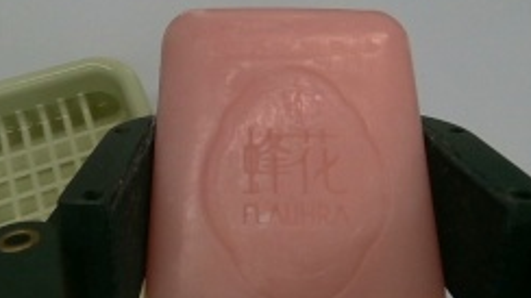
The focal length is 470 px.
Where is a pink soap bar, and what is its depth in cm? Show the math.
Pixel: (294, 286)
Edges: (153, 196), (429, 196)
Size in pixels = 429 - 153 = 276 px
True size ≈ 4.8 cm
Depth = focal length · true size / size in pixels = 470 · 4.8 / 276 = 8.2 cm
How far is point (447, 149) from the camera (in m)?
0.083
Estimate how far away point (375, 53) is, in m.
0.089
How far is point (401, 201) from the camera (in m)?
0.081
